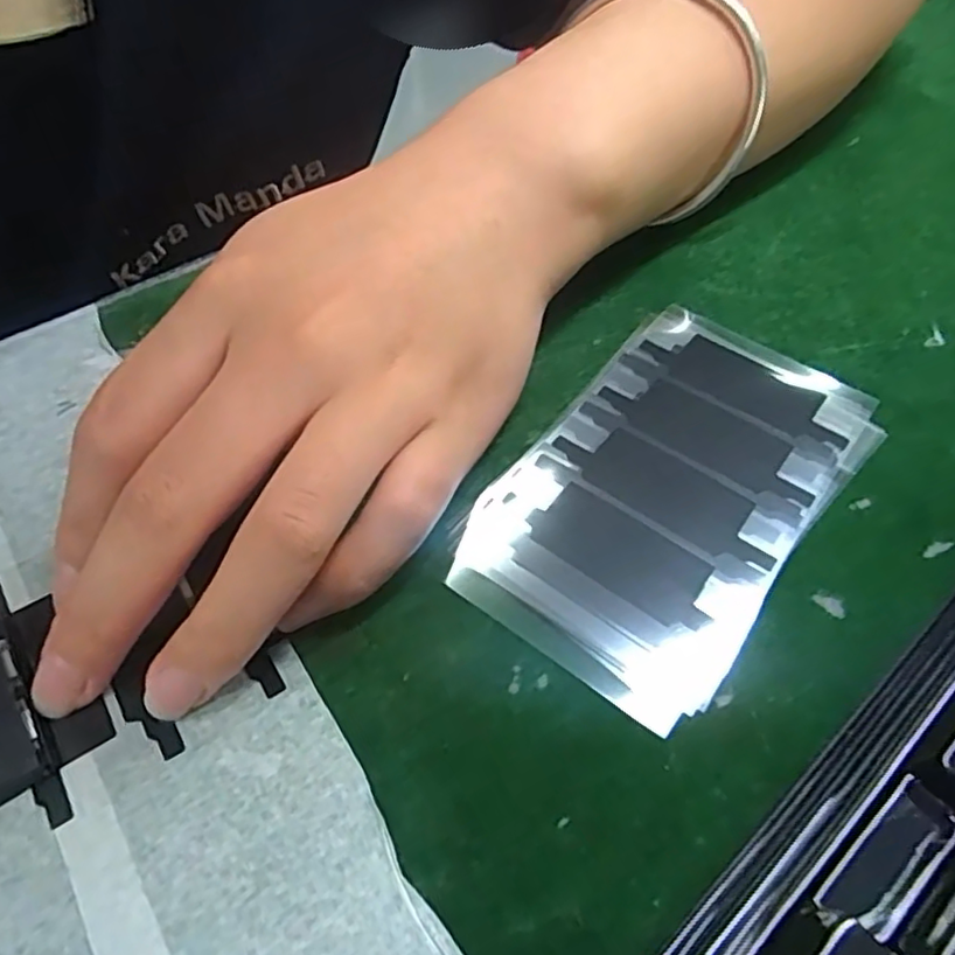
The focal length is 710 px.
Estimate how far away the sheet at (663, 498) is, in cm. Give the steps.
Opposite edges: (767, 347), (559, 666)
Real size ≈ 9.1 cm
Size in the image = √((767 − 559)² + (666 − 347)²) = 381 px
Depth = focal length × real size ÷ size in the image = 710 × 9.1 ÷ 381 = 17.0 cm
